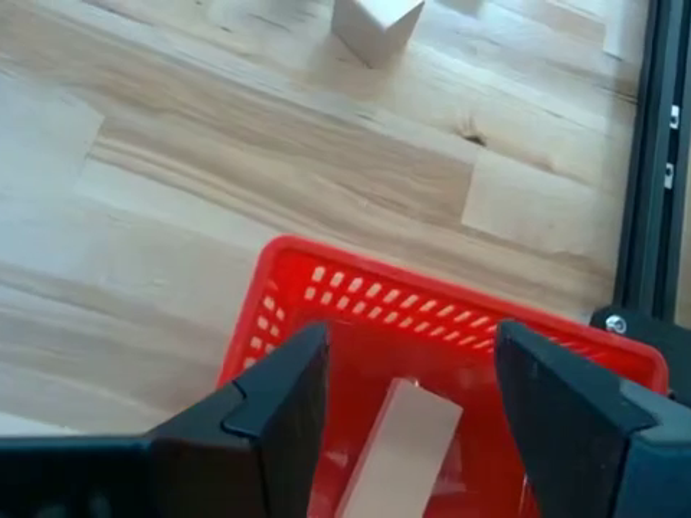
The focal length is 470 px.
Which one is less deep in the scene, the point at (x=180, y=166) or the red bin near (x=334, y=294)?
the red bin near (x=334, y=294)

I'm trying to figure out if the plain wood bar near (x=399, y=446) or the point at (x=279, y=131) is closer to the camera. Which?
the plain wood bar near (x=399, y=446)

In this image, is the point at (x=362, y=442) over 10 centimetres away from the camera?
yes

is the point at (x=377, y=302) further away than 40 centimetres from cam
no

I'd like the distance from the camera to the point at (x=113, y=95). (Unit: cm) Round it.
21 centimetres

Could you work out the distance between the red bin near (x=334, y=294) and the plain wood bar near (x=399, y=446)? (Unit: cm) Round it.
6 centimetres

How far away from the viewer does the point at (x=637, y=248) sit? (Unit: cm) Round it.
23 centimetres

